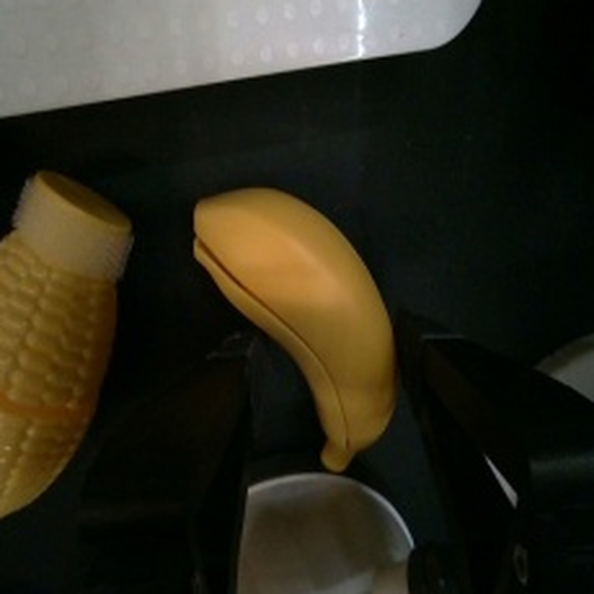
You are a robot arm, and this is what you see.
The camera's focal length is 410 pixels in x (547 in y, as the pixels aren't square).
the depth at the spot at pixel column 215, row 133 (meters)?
Around 0.132 meters.
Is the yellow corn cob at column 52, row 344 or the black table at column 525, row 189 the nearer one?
The yellow corn cob is closest.
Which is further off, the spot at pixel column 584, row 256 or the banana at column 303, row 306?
The spot at pixel column 584, row 256 is the farther one.
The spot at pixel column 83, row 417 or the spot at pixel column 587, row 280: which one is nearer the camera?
The spot at pixel column 83, row 417 sits closer.
